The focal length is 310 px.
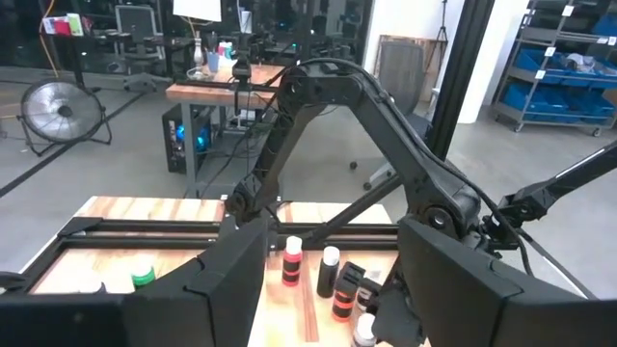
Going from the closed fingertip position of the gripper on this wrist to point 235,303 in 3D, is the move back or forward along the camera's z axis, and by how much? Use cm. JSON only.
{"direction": "back", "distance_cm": 3.8}

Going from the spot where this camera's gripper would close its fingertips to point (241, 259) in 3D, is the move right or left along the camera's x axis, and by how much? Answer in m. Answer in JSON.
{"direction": "left", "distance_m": 0.026}

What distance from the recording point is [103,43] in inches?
158.95

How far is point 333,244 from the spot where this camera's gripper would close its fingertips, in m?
0.60

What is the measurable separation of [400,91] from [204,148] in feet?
5.63

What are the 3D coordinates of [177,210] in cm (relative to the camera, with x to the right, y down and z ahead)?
(-32.7, 8.4, 76.7)

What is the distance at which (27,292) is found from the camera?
0.53 meters

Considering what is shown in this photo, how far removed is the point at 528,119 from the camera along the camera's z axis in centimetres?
430.4

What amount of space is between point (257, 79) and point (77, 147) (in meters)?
2.01

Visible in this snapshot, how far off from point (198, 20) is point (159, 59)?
279.9 cm

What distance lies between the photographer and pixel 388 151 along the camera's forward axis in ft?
1.23

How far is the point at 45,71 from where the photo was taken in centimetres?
407.6

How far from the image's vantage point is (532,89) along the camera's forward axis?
4.06 meters

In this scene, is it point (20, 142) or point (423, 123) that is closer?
point (423, 123)

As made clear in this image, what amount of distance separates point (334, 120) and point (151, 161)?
2.16 m

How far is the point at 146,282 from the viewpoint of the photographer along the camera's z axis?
0.49 m

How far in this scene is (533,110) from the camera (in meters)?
4.19

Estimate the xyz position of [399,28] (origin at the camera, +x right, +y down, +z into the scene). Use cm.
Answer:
(121.2, -201.4, 421.9)

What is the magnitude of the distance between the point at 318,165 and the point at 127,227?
2.22m

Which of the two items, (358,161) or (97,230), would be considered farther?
(358,161)

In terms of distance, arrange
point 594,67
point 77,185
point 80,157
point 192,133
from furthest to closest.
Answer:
point 594,67 → point 80,157 → point 77,185 → point 192,133

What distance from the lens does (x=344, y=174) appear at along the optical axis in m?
2.72

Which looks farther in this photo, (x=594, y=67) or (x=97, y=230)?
(x=594, y=67)

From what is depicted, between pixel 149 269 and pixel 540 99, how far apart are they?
17.059ft

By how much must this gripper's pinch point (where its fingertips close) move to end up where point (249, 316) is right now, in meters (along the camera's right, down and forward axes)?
(-0.027, 0.019, -0.026)

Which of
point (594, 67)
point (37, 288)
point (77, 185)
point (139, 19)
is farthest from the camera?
point (594, 67)

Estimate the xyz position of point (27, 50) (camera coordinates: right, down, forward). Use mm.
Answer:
(-3590, -1598, 3924)
